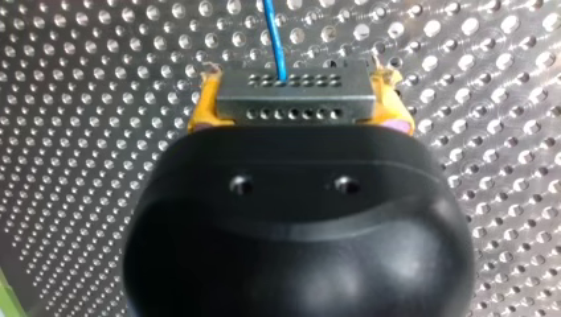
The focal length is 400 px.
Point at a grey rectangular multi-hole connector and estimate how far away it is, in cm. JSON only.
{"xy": [324, 95], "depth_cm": 12.2}
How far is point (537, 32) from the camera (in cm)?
21.6
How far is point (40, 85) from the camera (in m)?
0.331
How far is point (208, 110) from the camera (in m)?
0.128
